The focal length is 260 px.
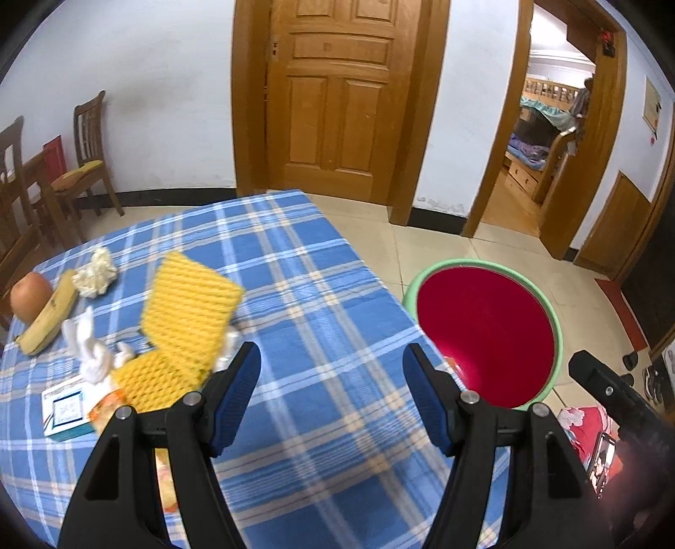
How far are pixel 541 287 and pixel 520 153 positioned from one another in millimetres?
2707

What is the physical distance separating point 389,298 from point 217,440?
0.733ft

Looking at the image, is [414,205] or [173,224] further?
[414,205]

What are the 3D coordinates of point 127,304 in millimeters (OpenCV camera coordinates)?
(-228, 27, 218)

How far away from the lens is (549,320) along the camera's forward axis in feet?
0.902

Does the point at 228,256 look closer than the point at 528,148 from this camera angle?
Yes

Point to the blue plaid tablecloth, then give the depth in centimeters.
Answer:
(295, 296), 25.3 centimeters

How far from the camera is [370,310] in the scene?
0.249 meters

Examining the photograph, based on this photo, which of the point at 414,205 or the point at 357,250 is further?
the point at 414,205

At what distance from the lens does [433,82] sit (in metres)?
0.848

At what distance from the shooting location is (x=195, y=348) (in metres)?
0.163

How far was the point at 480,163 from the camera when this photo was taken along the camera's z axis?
3.591ft

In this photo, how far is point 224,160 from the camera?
1221 millimetres

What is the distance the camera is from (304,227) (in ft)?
1.128

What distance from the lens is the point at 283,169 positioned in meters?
1.476

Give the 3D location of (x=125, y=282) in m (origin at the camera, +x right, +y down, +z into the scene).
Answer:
(-0.253, 0.004, 0.238)

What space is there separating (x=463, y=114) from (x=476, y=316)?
1065 mm

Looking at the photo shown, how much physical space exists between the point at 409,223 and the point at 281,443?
139.3 cm
